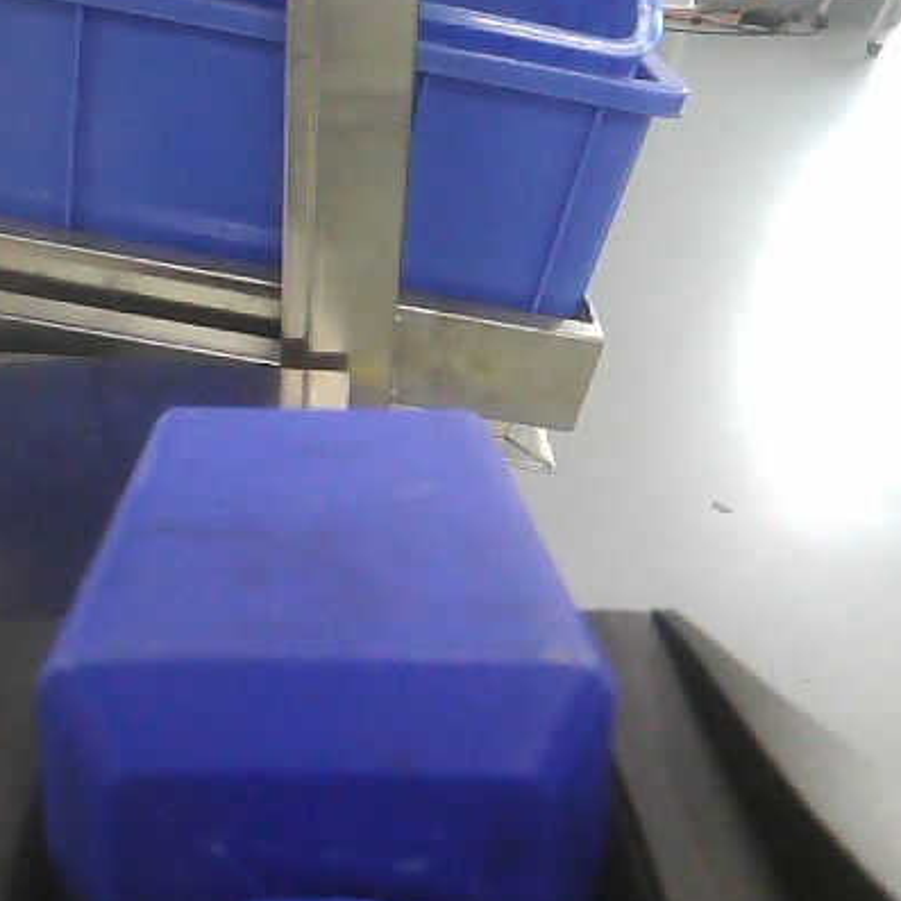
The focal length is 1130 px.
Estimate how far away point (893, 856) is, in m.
0.071
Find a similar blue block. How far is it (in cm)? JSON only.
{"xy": [327, 681], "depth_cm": 7.7}
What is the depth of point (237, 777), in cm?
7.5
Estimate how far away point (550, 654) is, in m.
0.078
